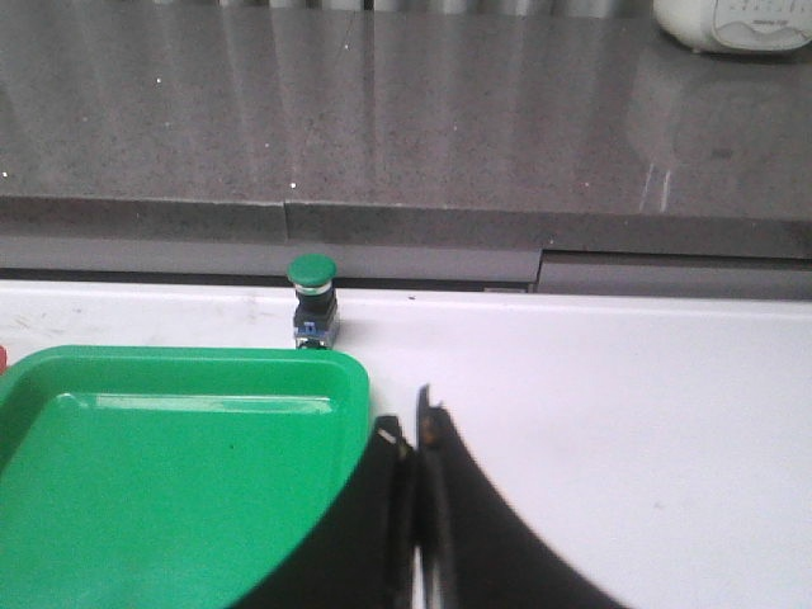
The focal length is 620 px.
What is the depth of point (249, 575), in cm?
36.6
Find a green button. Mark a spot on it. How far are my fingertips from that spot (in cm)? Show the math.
Where the fingertips would meet: at (418, 461), depth ≈ 11.7 cm
Green button: at (311, 269), depth ≈ 48.4 cm
Ahead = object depth - fingertip depth = 48.4 - 11.7 = 36.7 cm
Right of the fingertips ≈ -7.3 cm
Down from the fingertips ≈ -4.8 cm
Straight-line distance = √(ahead² + right² + down²) = √(36.7² + (-7.3)² + (-4.8)²) = 37.7 cm
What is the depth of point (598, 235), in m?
0.535
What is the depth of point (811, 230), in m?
0.524
